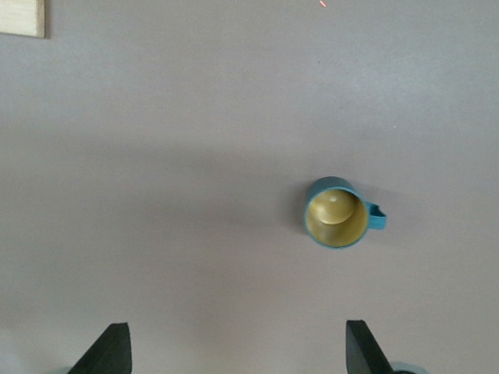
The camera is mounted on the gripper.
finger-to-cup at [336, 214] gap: 0.40 meters
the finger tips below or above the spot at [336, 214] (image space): below
